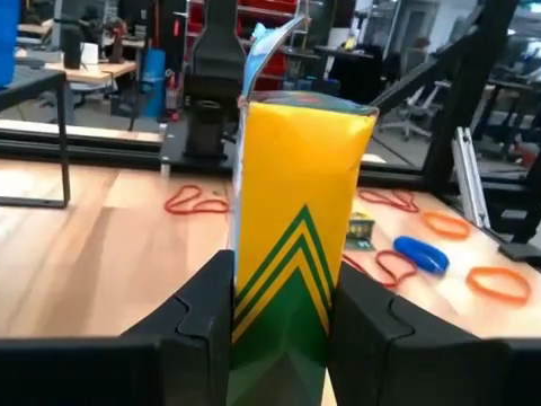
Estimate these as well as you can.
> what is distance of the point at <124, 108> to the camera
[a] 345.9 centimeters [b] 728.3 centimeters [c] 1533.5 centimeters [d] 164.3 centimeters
[d] 164.3 centimeters
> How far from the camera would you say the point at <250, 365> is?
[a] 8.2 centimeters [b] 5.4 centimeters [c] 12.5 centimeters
[a] 8.2 centimeters
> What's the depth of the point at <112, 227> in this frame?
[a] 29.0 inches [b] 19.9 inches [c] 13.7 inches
[c] 13.7 inches
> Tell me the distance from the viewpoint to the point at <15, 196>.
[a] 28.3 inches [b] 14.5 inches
[b] 14.5 inches
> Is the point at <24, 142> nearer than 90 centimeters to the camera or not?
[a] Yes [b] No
[a] Yes
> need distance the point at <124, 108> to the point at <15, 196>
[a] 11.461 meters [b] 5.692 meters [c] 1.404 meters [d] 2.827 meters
[c] 1.404 meters
